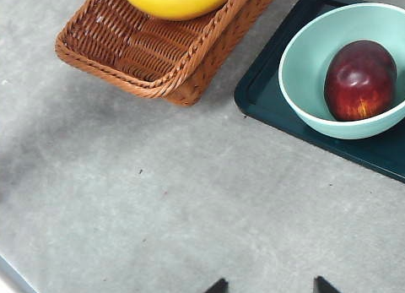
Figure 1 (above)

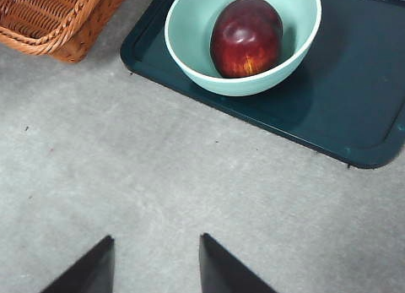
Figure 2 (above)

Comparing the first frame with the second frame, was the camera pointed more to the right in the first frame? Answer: No
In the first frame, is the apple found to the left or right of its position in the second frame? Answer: Right
